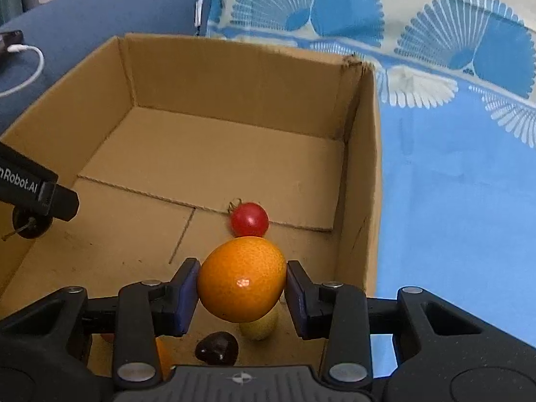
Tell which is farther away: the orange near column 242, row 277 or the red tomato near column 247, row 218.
The red tomato, I'd say.

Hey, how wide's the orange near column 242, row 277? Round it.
I'd say 3cm.

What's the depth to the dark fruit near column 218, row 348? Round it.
About 22cm from the camera.

